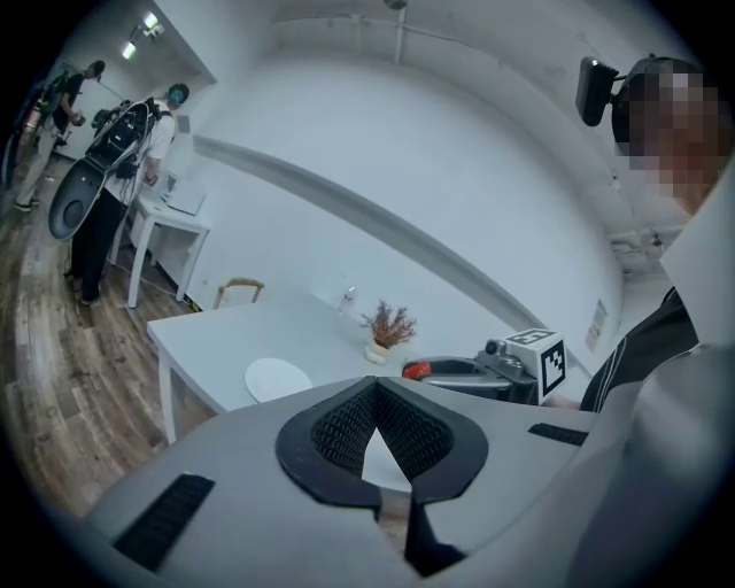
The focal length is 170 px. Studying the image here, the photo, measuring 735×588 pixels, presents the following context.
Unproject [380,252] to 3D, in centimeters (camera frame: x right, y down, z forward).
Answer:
(6.5, -28.3, 116.6)

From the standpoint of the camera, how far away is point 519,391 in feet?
0.427

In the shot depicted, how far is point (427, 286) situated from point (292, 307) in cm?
87.7

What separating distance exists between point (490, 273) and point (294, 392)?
1.232 metres

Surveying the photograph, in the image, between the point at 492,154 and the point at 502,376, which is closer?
the point at 502,376

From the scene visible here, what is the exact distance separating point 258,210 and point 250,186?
0.259 m

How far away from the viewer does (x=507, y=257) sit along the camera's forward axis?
100.5 centimetres

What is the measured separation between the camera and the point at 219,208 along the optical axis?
43.94 inches

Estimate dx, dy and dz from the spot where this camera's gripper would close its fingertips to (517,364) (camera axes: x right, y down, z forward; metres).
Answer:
(0.154, 0.026, 0.041)

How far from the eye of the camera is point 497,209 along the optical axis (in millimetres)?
973

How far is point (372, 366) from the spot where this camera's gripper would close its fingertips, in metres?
0.604

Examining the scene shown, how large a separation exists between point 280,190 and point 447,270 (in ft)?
4.559

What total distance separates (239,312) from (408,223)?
38.19 inches

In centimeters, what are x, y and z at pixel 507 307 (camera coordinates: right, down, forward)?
(109.7, 11.3, 119.3)

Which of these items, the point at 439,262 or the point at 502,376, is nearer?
the point at 502,376

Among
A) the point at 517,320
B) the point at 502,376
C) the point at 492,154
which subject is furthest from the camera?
the point at 517,320

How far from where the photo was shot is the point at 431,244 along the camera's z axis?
3.634 feet

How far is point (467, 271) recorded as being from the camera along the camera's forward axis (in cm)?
116.3

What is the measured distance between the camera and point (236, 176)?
1104 millimetres

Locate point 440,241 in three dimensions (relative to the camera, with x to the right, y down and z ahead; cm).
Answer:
(42.6, -31.8, 100.3)

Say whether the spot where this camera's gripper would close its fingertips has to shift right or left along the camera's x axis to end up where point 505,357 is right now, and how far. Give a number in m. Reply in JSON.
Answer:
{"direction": "right", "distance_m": 0.153}

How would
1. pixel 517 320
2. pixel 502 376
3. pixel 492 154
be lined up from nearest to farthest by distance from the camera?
pixel 502 376
pixel 492 154
pixel 517 320

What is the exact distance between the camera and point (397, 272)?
1.175 meters

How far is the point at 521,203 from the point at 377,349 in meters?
1.435

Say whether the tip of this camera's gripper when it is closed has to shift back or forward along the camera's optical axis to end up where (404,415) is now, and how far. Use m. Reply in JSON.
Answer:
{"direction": "back", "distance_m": 0.034}

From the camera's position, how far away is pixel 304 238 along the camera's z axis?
1.152m

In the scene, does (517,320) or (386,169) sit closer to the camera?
(386,169)
